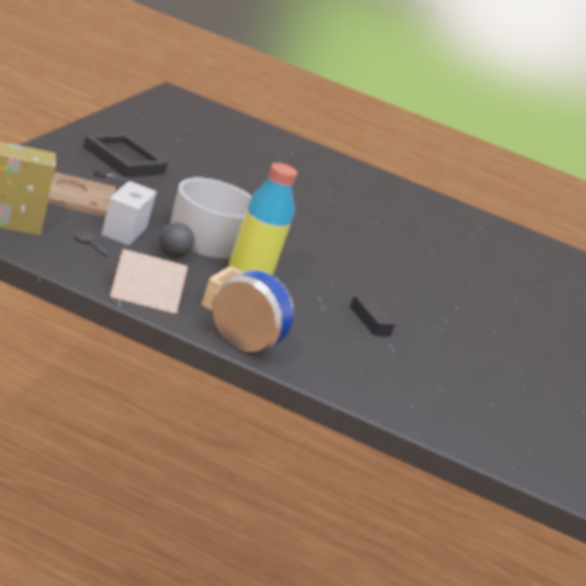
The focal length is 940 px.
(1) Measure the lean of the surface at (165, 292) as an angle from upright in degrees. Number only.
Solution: 50
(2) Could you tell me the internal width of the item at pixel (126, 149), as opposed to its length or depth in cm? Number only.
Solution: 5.8
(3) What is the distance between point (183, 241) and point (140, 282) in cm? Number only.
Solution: 10.8
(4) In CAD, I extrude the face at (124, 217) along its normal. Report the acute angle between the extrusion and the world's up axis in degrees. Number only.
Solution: 90
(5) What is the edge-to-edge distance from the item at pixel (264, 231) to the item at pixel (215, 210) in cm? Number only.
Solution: 2.0
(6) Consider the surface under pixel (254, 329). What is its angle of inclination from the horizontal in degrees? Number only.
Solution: 90
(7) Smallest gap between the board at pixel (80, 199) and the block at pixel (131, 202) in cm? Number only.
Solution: 0.8
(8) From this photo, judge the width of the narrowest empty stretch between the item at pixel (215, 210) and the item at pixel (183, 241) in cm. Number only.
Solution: 1.0
